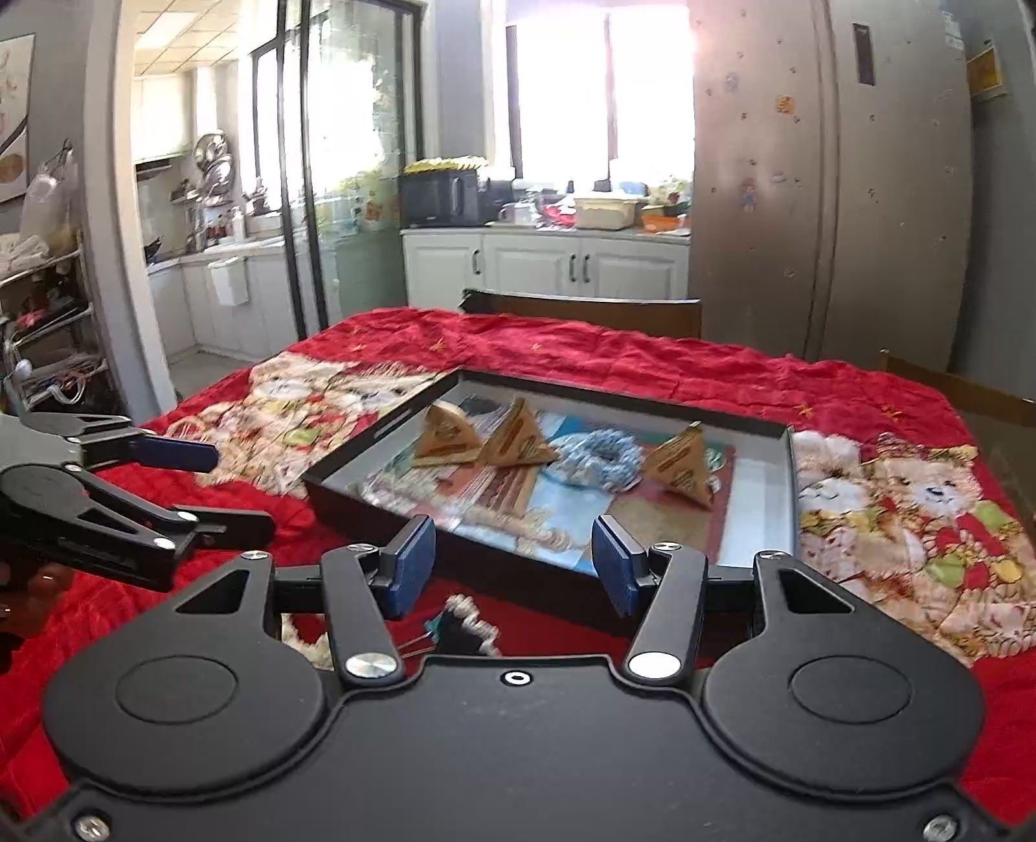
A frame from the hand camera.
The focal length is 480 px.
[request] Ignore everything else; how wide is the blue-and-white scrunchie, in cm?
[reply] about 6.9 centimeters
